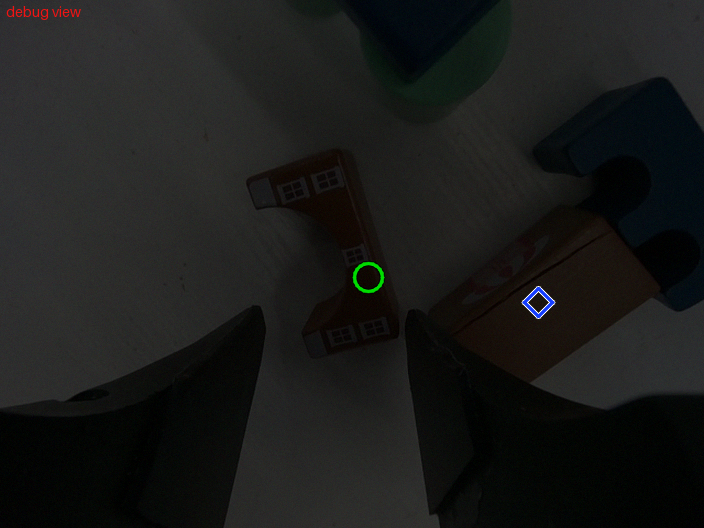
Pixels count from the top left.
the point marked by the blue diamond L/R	right
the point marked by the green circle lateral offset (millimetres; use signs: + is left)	-11
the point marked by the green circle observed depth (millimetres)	127
